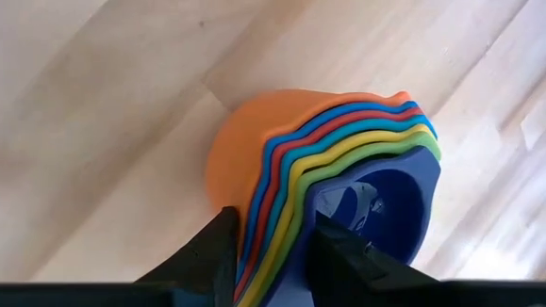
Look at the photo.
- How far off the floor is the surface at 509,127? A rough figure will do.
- 0 cm
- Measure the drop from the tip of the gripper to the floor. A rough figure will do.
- 6 cm
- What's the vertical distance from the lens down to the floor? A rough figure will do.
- 14 cm
